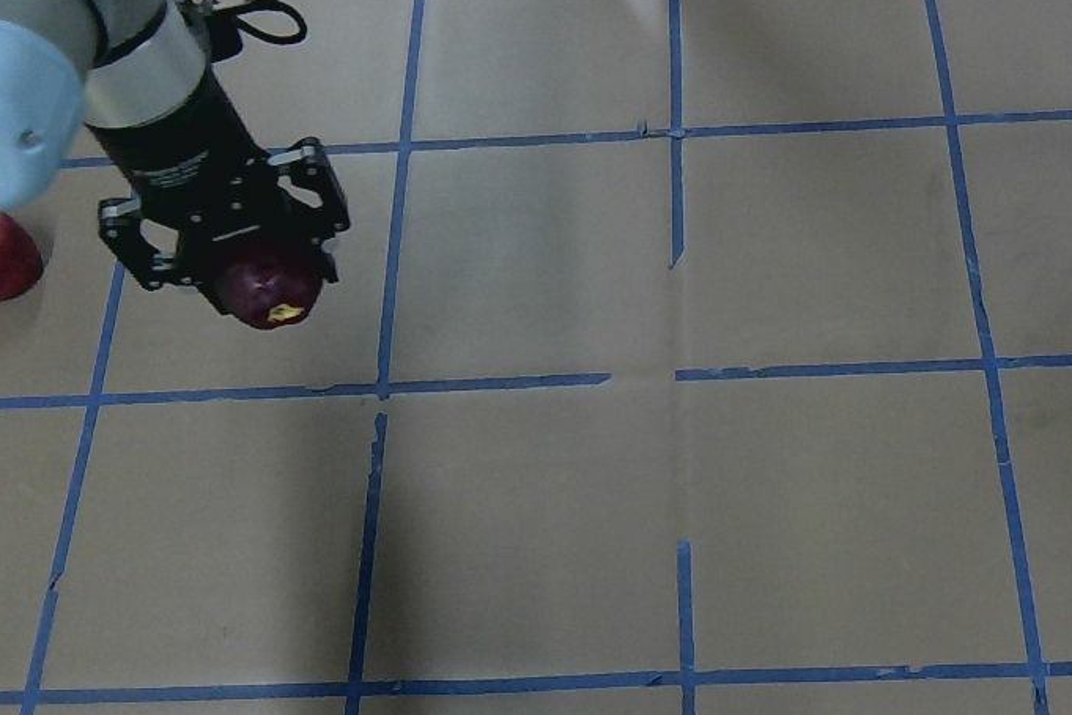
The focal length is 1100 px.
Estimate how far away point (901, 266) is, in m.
0.913
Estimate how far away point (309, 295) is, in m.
0.719
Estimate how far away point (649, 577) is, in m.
0.819
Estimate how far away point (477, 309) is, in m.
0.921
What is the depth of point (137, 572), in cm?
83.8
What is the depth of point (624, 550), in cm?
82.8
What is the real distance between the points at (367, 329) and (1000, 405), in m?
0.516
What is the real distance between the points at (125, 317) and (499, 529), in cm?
38.8
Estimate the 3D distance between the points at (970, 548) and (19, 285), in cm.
81.4
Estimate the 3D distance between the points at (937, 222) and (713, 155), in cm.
20.2
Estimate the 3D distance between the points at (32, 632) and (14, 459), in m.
0.147
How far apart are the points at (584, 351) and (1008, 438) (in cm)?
34.1
